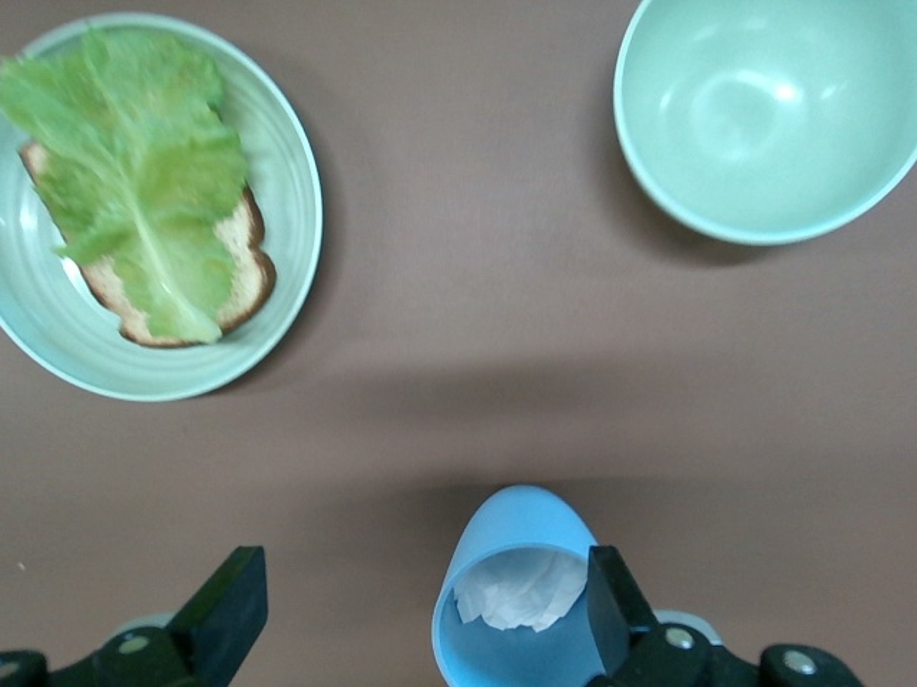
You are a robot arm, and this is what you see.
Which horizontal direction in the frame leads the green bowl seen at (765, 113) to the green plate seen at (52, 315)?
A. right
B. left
B
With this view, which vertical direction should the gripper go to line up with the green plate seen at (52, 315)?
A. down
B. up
B
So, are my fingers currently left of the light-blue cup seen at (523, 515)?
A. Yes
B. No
A
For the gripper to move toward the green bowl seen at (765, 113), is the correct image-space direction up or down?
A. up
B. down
A
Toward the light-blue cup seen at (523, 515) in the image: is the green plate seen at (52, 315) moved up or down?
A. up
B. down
B
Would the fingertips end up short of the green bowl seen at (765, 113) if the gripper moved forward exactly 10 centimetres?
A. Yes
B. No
A
